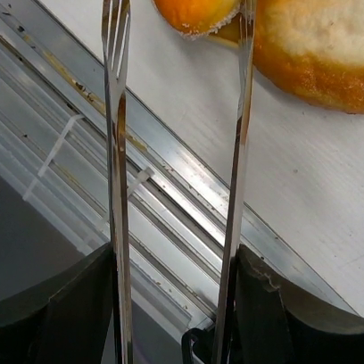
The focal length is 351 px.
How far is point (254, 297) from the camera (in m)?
0.10
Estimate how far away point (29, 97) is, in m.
0.28
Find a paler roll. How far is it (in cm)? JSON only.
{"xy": [359, 46], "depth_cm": 15.0}
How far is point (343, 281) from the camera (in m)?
0.26
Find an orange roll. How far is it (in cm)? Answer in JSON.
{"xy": [194, 9], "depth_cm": 16.3}
